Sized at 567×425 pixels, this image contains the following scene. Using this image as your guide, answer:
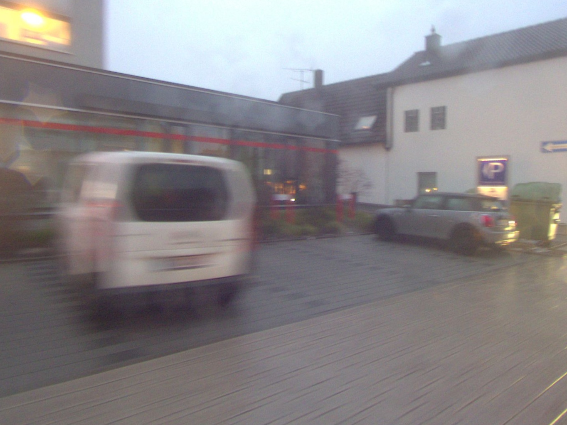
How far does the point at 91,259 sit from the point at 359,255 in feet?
19.6

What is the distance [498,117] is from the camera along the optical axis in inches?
627

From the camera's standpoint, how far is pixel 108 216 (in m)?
4.02

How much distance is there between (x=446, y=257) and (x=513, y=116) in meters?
9.56

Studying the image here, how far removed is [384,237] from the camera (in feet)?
37.9

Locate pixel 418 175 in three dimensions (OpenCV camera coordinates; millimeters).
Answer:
(6141, -1614, 18490)

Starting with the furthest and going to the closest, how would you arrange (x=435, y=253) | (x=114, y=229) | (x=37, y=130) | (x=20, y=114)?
(x=37, y=130)
(x=20, y=114)
(x=435, y=253)
(x=114, y=229)

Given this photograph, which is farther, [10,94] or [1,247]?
[10,94]

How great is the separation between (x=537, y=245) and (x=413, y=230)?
343 cm

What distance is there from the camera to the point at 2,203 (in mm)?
7478

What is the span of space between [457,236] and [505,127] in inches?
330

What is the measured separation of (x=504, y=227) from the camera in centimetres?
952

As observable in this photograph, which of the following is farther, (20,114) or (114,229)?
(20,114)

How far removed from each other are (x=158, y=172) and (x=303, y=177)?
942 centimetres

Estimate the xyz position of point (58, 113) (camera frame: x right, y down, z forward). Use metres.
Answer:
(-5.65, -2.42, 10.53)

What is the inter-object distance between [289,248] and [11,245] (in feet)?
17.8

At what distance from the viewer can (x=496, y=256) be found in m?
9.27

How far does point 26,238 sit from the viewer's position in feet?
27.9

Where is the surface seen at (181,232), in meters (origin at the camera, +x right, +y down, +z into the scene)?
(-1.05, 0.19, 4.29)

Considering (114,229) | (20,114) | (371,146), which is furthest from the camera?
(371,146)

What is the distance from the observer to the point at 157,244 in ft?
13.7

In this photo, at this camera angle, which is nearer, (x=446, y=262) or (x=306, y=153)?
(x=446, y=262)

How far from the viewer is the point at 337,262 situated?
26.0 feet
